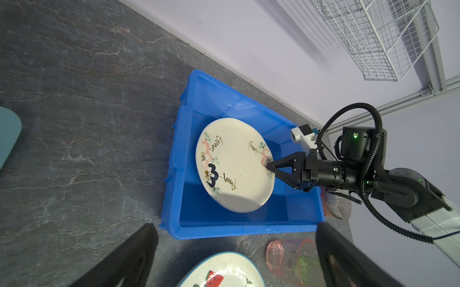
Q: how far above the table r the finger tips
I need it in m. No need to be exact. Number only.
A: 0.22
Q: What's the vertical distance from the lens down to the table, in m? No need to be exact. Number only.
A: 0.31
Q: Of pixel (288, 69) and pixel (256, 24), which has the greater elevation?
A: pixel (256, 24)
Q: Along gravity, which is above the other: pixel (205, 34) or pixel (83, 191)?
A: pixel (205, 34)
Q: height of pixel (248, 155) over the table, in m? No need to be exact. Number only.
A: 0.03
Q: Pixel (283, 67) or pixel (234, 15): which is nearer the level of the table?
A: pixel (283, 67)
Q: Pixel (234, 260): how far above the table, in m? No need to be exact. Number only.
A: 0.03
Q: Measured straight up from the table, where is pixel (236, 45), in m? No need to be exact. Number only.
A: 0.05
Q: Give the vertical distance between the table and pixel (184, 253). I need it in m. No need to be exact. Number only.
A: 0.00
